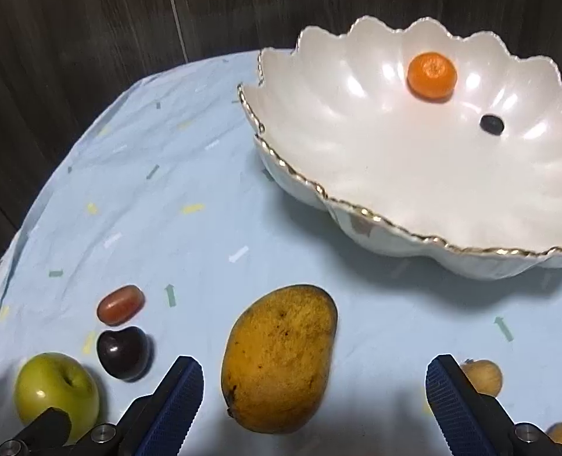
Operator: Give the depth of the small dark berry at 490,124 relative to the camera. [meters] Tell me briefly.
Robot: Around 0.260 m.
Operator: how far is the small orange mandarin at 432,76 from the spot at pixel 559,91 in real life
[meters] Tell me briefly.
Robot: approx 0.121 m
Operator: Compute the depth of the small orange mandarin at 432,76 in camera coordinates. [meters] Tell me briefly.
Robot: Somewhere near 0.278 m.
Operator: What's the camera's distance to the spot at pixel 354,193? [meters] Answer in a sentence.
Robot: The spot at pixel 354,193 sits about 0.231 m away.
